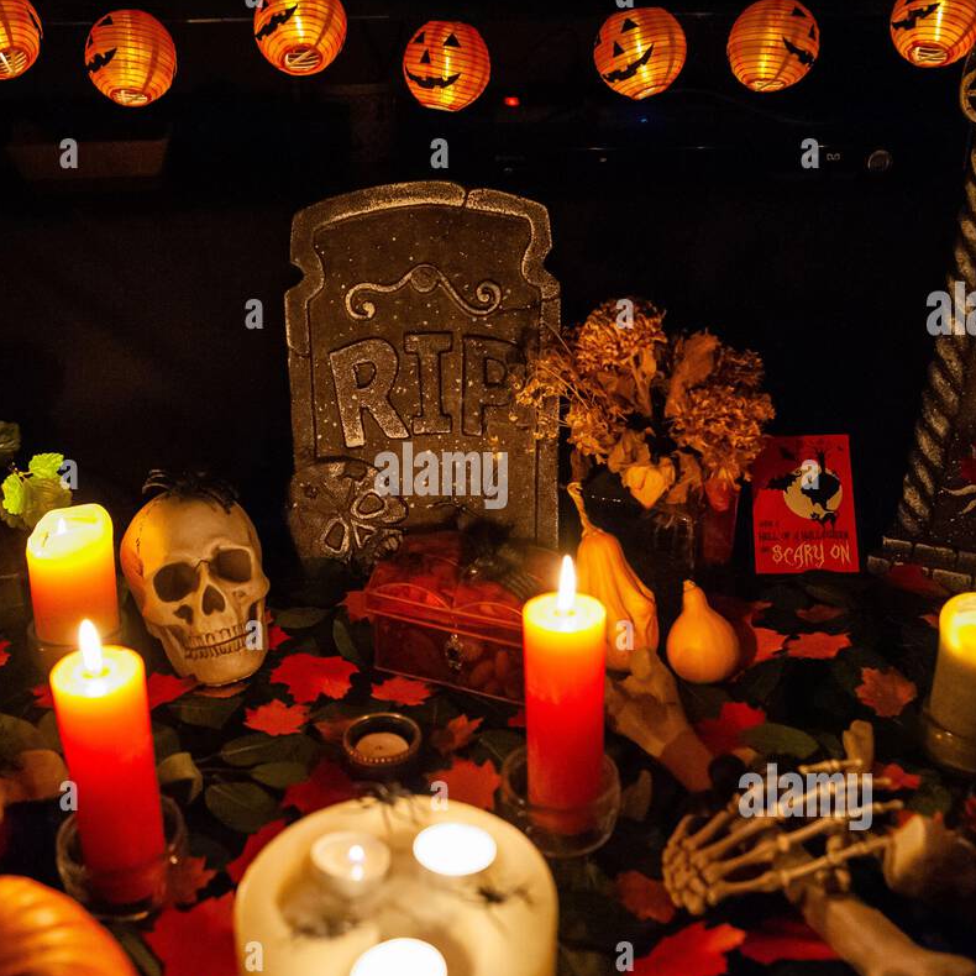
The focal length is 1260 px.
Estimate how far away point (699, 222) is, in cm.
101.0
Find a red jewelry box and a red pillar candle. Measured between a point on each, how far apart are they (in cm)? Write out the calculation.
Red jewelry box: at (457, 610), depth ≈ 86.6 cm
Red pillar candle: at (113, 765), depth ≈ 67.5 cm
Difference in the image plane ≈ 20.0 cm
Depth difference = 86.6 - 67.5 = 19.1 cm
Straight-line distance = √(difference in the image plane² + depth difference²) = √(20.0² + 19.1²) = 27.7 cm
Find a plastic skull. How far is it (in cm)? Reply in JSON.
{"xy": [199, 583], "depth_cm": 87.3}
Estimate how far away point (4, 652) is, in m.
0.935
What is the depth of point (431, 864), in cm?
60.3
